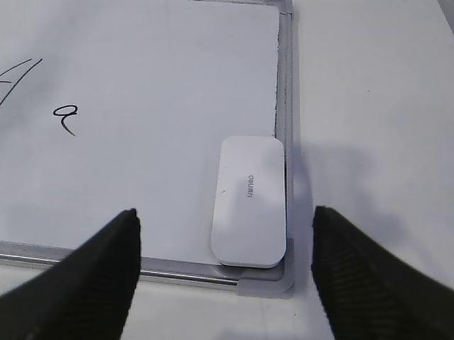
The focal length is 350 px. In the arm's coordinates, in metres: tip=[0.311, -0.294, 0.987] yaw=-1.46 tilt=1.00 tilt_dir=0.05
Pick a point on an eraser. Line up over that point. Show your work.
Eraser: at (250, 202)
Going straight down, the gripper lands at: (200, 318)
Error right in the image ≈ 0.039 m
Error up in the image ≈ 0.086 m
Image right, in the arm's axes = (cos(yaw), sin(yaw)) = (cos(-1.46), sin(-1.46)) = (0.111, -0.994)
Image up, in the arm's axes = (-sin(yaw), cos(yaw)) = (0.994, 0.111)
Move = error right × image right + error up × image up = 0.039 × (0.111, -0.994) + 0.086 × (0.994, 0.111) = (0.090, -0.029) m
New position = tip + move = (0.311, -0.294) + (0.090, -0.029) = (0.401, -0.323) m
Distance to move = √(0.090² + (-0.029)²) = 0.095 m
Already lined up (within 0.02 m)? 0.095 ≥ 0.02, so no
